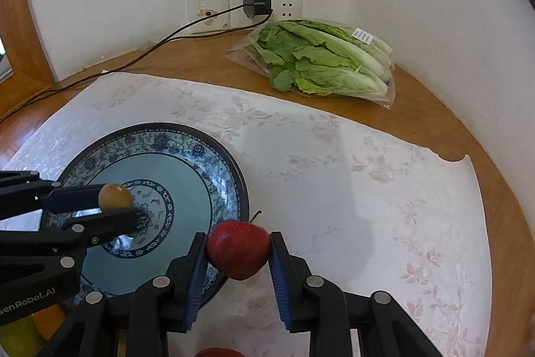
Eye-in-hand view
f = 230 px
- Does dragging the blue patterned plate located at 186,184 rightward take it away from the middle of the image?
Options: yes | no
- no
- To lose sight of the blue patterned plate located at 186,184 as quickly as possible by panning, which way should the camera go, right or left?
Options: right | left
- right
